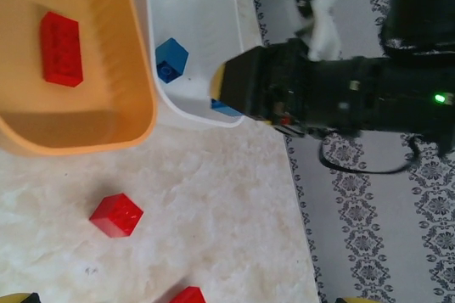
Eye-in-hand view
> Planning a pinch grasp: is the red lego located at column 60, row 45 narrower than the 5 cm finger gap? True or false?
true
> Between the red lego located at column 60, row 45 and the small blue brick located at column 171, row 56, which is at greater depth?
the small blue brick
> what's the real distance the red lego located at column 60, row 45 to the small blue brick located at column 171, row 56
14.1 cm
